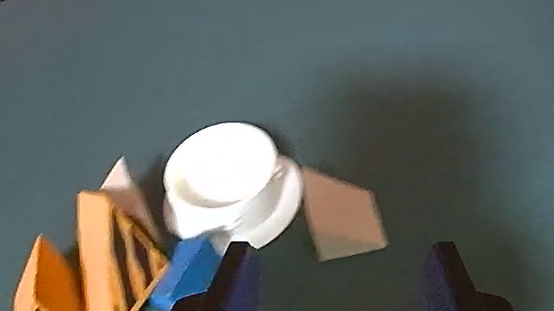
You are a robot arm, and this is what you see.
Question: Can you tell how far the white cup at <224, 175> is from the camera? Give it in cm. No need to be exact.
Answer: 20 cm

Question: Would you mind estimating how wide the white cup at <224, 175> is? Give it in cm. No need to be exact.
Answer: 5 cm

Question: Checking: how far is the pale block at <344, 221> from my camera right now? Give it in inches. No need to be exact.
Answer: 8 in

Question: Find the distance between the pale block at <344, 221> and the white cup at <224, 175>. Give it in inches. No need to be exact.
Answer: 2 in

